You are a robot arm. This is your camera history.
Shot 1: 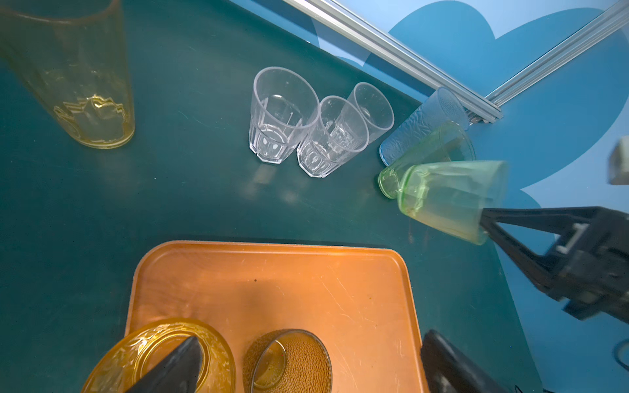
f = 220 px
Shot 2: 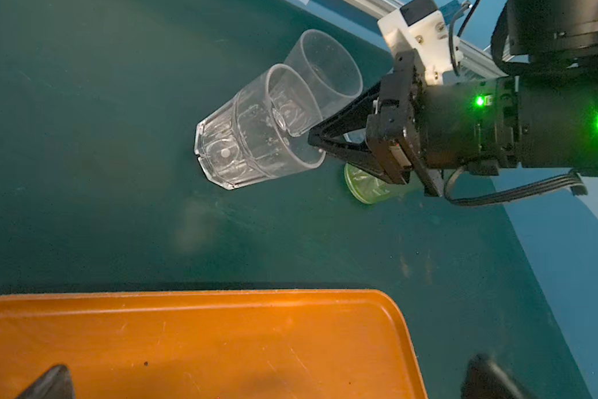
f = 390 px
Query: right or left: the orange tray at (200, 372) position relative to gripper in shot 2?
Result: left
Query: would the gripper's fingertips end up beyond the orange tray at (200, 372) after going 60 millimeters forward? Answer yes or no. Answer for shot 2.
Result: no
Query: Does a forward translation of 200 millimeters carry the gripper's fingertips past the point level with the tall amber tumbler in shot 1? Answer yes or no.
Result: yes
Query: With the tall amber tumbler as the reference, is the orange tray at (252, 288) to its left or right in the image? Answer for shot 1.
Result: right
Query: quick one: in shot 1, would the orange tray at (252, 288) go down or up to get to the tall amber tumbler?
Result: up
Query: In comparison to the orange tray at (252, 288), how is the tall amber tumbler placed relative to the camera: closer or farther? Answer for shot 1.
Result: closer
